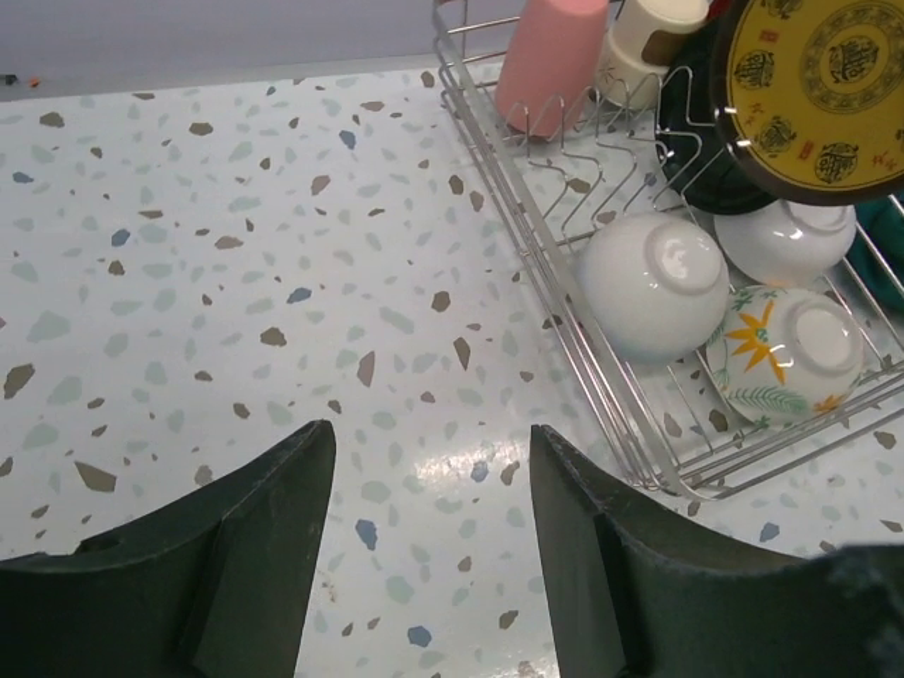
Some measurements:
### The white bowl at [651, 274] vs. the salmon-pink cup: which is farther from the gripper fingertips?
the salmon-pink cup

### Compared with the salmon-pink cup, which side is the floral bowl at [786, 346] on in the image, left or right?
right

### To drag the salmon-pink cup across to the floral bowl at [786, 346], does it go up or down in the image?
down

